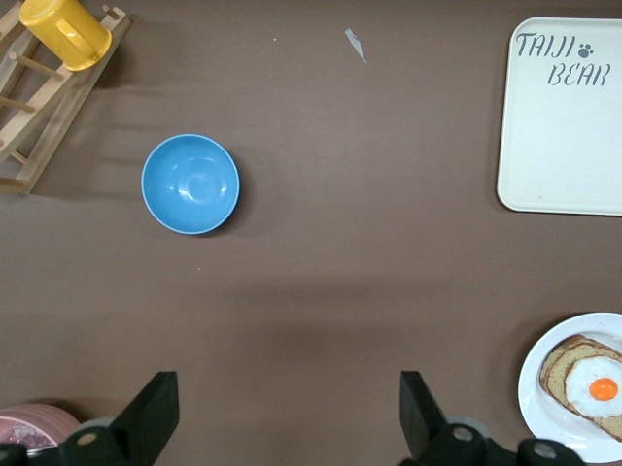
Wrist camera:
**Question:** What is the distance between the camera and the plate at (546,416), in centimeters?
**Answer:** ~54.0 centimeters

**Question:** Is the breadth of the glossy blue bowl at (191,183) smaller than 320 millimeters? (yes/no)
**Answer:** Yes

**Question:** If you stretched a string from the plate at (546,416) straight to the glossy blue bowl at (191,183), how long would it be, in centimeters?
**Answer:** ~61.6 centimeters

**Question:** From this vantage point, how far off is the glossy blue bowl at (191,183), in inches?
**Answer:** ~21.6 inches

